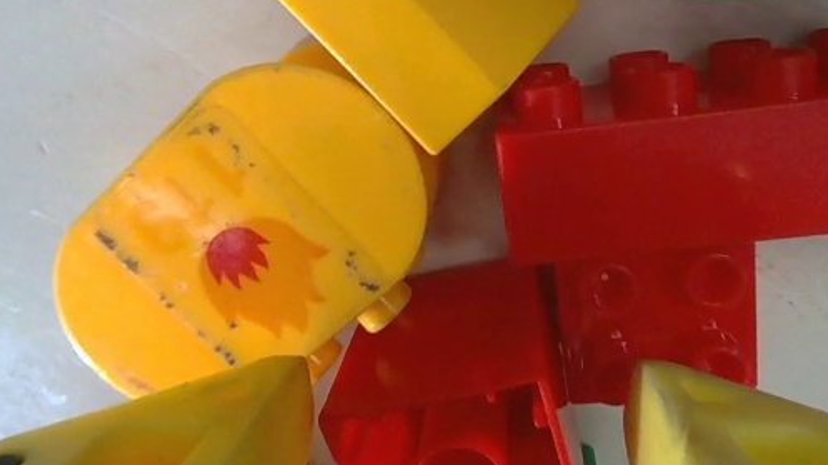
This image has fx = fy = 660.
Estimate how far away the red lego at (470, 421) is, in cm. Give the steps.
Physical size ≈ 3.4 cm
Edge pixels: (330, 449), (563, 403)
Apparent size = √((563 − 330)² + (449 − 403)²) = 237 px
Distance = focal length × physical size / apparent size = 660 × 3.4 / 237 = 9.5 cm
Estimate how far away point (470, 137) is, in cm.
11.9
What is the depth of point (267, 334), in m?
0.097
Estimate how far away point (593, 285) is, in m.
0.101
